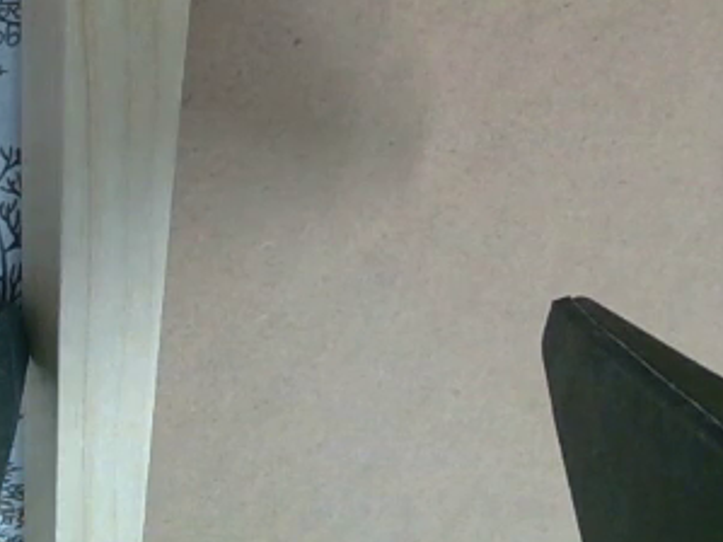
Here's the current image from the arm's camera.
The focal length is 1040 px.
Give me the range from the camera to point (x=76, y=448). Round it. Tell me briefly. Maybe 16 cm.
I need to know which of point (x=513, y=296) and point (x=124, y=214) is farther from the camera. Tell me briefly. Looks like point (x=513, y=296).
is the camera less than 30 cm away from point (x=117, y=366)
(yes/no) yes
Estimate the camera's range to point (x=153, y=192). Round it. Tell me briefly. It's roughly 14 cm from the lens.
